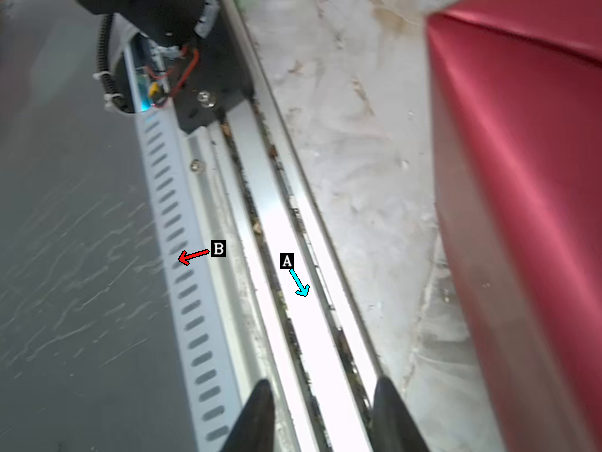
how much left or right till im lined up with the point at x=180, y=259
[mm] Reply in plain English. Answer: Best guess: 104 mm left.
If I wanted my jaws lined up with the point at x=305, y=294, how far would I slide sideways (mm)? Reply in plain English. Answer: Should be 9 mm left.
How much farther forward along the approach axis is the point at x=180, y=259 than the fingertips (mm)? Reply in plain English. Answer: Roughly 162 mm ahead of the tips.
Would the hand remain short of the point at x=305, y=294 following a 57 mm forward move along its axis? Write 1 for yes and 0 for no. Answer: 1
